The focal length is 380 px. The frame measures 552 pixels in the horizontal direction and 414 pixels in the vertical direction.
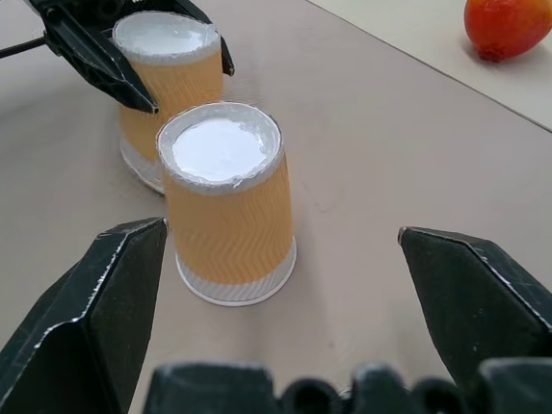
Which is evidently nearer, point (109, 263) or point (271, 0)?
point (109, 263)

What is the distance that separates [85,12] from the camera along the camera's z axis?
0.702 ft

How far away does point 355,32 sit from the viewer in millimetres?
414

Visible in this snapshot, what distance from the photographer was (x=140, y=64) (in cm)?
20.8

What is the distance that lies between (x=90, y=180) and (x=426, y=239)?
10.06 inches

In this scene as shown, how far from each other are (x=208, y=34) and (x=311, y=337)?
184 millimetres

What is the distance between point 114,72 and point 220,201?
0.103 meters

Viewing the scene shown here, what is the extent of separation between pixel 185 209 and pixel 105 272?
111 mm

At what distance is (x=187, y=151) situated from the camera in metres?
0.171

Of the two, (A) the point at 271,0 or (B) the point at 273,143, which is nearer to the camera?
(B) the point at 273,143

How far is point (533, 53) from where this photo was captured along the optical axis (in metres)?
0.381

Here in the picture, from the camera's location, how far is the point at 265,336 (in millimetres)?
205

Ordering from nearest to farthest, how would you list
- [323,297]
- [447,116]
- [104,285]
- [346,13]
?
[104,285] → [323,297] → [447,116] → [346,13]

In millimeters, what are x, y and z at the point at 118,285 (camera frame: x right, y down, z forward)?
(-28, 14, 66)

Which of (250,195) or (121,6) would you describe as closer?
(250,195)

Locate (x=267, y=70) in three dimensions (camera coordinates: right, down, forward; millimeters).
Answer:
(-9, -131, 368)

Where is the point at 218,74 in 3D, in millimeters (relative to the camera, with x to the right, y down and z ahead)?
(-36, -82, 235)

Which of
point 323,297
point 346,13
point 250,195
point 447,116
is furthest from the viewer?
point 346,13

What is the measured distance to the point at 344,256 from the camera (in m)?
0.237

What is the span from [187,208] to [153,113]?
7.5cm

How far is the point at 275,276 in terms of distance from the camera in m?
0.214

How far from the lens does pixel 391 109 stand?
330 mm

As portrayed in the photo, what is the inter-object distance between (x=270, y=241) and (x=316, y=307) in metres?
0.054
